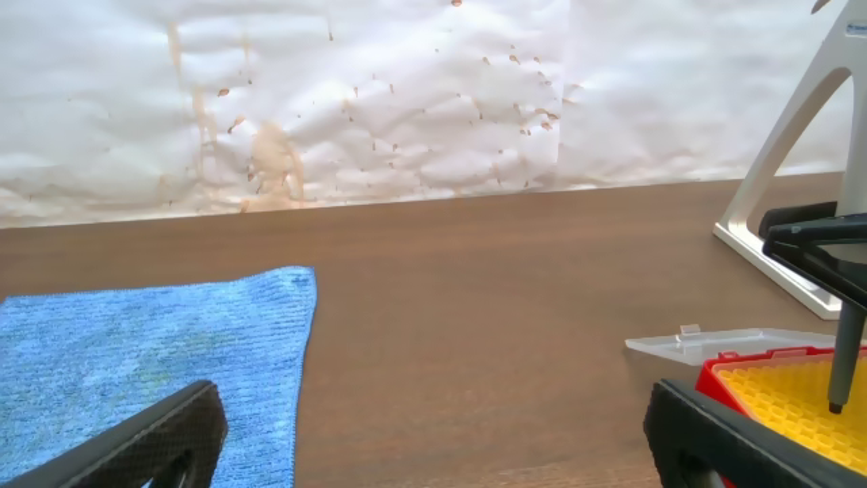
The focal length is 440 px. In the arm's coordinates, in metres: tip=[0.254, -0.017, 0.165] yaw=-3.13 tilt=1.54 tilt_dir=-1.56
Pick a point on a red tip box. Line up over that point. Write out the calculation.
Red tip box: pixel (785, 387)
Going straight down, the gripper lands: below the picture
Gap right in the picture ~ 0.194 m
Gap up in the picture ~ 0.122 m
Picture right, in the arm's axes = (cos(yaw), sin(yaw)) = (cos(-3.13), sin(-3.13)) = (-1.000, -0.012)
Picture up, in the arm's axes = (-sin(yaw), cos(yaw)) = (0.012, -1.000)
Move = gap right * picture right + gap up * picture up = 0.194 * (-1.000, -0.012) + 0.122 * (0.012, -1.000) = (-0.193, -0.124) m
Target = tip + move = (0.254, -0.017) + (-0.193, -0.124) = (0.061, -0.141) m
Distance to move = sqrt((-0.193)**2 + (-0.124)**2) = 0.229 m
Lined up before the move (within 0.02 m)? 0.229 >= 0.02, so no
